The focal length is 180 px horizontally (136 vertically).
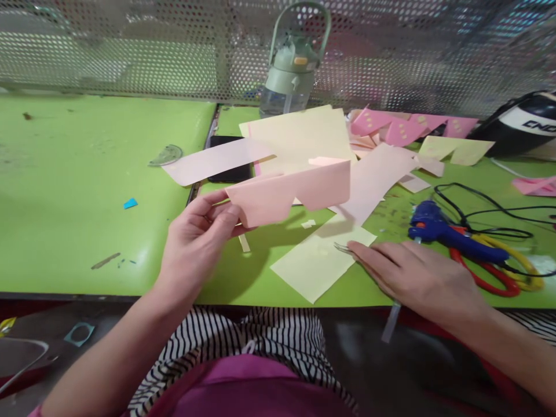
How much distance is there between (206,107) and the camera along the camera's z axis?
440 mm

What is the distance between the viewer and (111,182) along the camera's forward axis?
25.9 cm

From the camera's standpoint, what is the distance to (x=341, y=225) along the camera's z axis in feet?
1.020

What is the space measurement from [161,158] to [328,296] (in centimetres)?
39.1

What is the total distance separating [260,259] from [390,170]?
1.093 feet

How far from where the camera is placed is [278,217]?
202 millimetres

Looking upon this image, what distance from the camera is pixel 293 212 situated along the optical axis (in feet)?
1.004

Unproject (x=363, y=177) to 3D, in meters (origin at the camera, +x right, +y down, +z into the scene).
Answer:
(0.154, -0.075, 0.373)

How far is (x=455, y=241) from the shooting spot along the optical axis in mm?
327

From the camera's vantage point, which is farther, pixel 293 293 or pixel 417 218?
pixel 417 218

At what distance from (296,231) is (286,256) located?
5.3 centimetres

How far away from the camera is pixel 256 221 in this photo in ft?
0.661

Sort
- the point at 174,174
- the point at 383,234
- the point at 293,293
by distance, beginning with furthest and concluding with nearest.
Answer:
the point at 383,234 > the point at 174,174 > the point at 293,293

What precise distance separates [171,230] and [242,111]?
478mm

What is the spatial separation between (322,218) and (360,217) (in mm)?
63

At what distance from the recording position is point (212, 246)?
0.151 meters

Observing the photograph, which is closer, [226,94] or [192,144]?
[192,144]

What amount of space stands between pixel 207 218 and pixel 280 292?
151mm

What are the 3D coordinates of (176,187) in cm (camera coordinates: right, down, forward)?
(-17.0, -4.5, 28.0)

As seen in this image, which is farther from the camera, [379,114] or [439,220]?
[379,114]

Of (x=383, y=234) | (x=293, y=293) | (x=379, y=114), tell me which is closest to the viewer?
(x=293, y=293)

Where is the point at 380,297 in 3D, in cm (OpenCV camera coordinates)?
(12.5, 14.7, 25.8)

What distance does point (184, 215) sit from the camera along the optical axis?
0.160m
